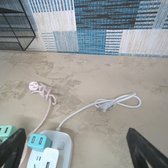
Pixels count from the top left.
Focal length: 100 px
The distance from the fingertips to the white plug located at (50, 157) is 6 inches.
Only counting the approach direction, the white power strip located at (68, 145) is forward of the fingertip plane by 4 inches.
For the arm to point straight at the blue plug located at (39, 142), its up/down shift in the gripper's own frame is 5 inches down.
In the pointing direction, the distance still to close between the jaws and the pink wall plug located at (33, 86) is 11 inches.
